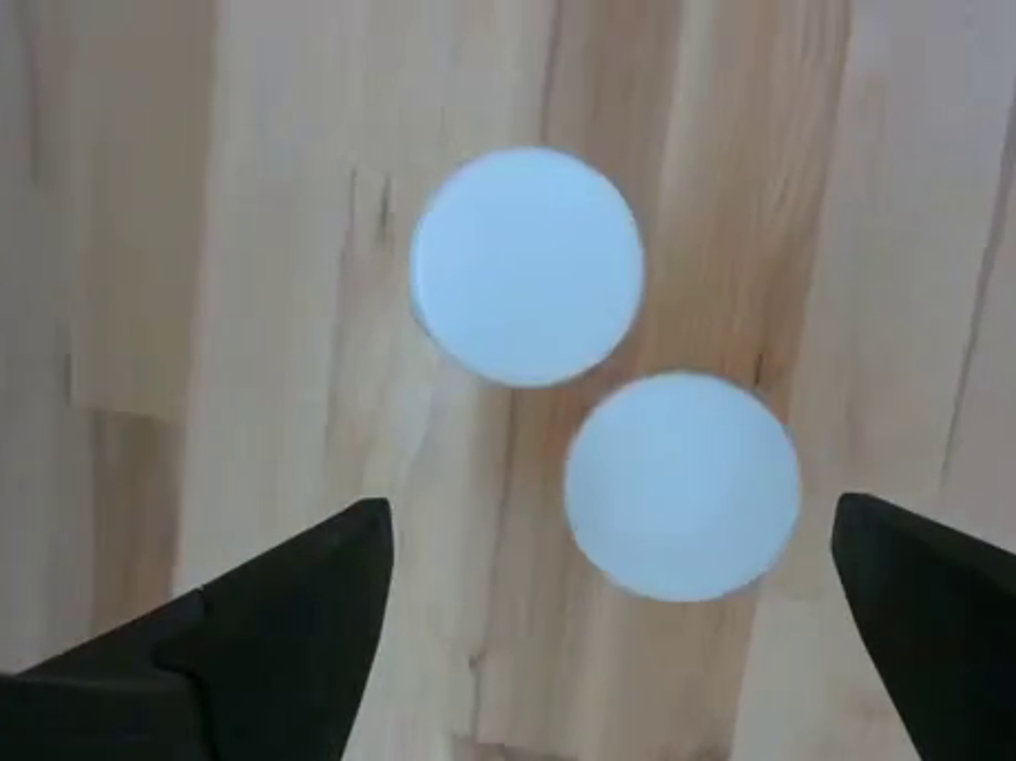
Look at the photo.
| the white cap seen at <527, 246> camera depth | 13.5 cm |
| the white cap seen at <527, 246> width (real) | 4.3 cm |
